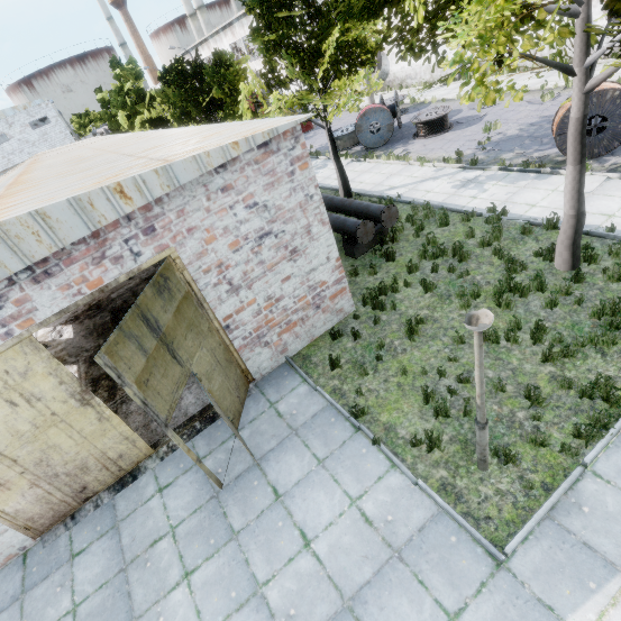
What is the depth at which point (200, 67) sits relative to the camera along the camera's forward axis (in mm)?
20052

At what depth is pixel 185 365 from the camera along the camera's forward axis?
6622 mm

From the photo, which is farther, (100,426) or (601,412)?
(100,426)

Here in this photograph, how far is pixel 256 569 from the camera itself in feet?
18.9

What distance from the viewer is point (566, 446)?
5591 millimetres

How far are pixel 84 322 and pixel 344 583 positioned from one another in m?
14.5

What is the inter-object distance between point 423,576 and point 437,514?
89 cm

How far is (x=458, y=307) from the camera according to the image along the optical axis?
907cm

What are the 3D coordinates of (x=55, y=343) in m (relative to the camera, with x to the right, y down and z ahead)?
(-10.57, 1.36, 14.40)

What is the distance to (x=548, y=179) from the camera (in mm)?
12448

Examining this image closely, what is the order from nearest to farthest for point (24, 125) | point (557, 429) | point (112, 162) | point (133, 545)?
point (557, 429), point (133, 545), point (112, 162), point (24, 125)

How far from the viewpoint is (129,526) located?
7.05m

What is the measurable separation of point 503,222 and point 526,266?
2602mm

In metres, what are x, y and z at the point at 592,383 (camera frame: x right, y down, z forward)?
(4.70, 1.23, 6.18)

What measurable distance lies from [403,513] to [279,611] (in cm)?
239

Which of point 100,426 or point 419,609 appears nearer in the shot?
point 419,609

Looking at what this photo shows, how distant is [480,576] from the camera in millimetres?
4912

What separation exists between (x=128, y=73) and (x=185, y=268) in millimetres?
35398

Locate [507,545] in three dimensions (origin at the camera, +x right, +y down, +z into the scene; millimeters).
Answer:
(2719, 3263, 4998)

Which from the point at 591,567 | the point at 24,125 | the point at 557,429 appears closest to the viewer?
the point at 591,567

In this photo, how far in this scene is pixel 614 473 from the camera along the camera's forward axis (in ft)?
17.8

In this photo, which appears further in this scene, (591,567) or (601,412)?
(601,412)

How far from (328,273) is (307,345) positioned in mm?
2019
